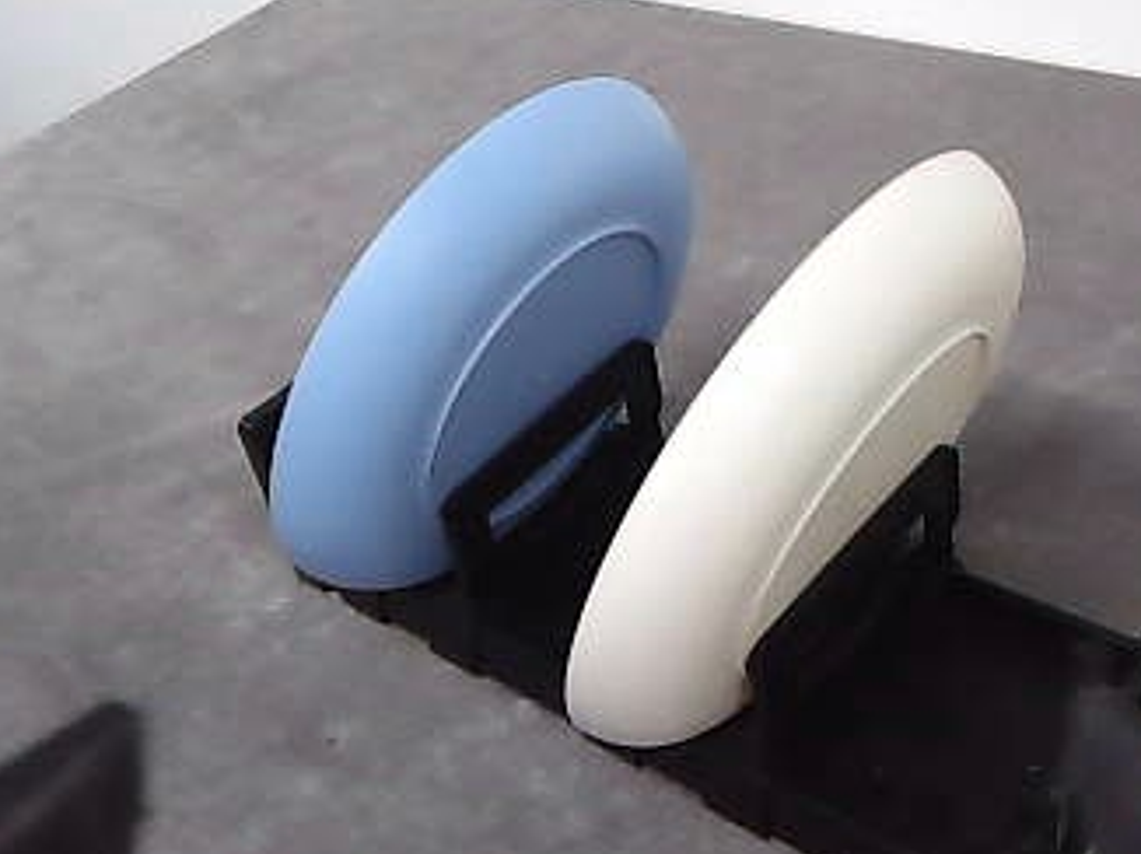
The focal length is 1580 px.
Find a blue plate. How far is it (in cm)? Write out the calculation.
Position in the image: (540, 250)
Opposite edges: (283, 542), (666, 119)
Size in the image = sqrt((666 - 283)^2 + (542 - 119)^2) = 571 px
Actual size ≈ 18.5 cm
Depth = focal length * actual size / size in the image = 1580 * 18.5 / 571 = 51.2 cm
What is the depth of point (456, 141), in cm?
88.8
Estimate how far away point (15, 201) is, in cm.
92.8
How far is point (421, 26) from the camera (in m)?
1.030
